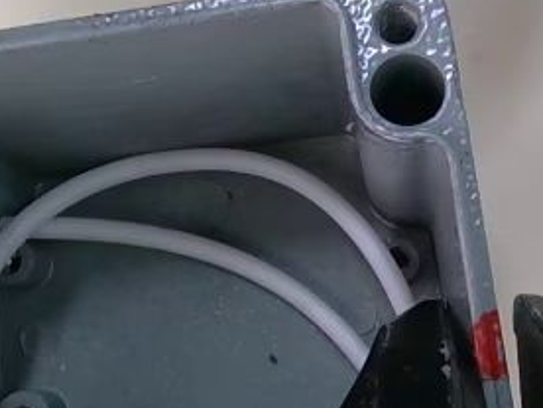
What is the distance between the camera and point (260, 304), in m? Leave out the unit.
0.114
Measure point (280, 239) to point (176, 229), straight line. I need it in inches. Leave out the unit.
0.6
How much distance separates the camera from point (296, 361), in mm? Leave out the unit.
111
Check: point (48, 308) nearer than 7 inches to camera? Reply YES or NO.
YES
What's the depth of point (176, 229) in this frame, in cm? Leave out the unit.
11.8
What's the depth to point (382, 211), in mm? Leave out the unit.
107
